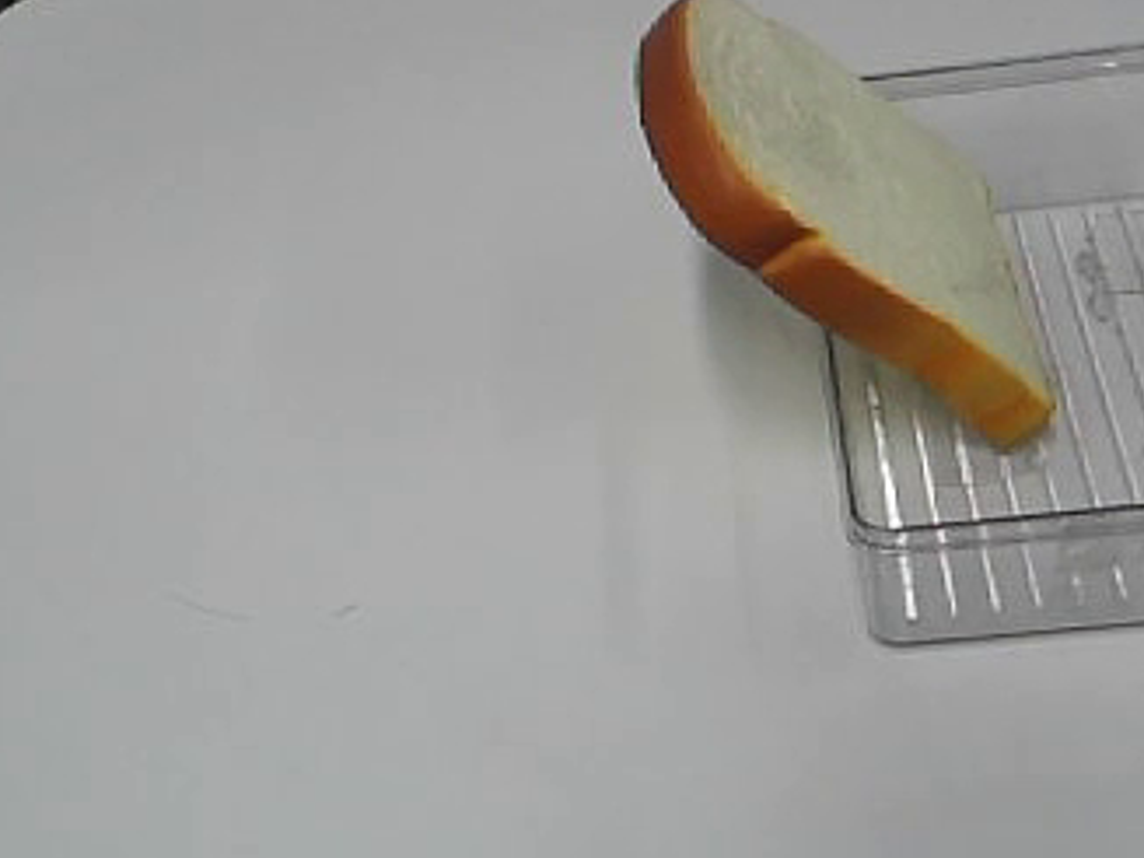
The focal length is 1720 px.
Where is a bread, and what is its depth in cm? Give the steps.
Pixel: (795, 166)
Edge pixels: (640, 54), (1040, 349)
Span in the image = sqrt((1040 - 640)^2 + (349 - 54)^2) = 497 px
Actual span: about 13.8 cm
Depth = focal length * actual span / span in the image = 1720 * 13.8 / 497 = 47.8 cm
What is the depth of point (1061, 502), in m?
0.474
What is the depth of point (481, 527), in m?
0.487
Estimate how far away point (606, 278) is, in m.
0.553
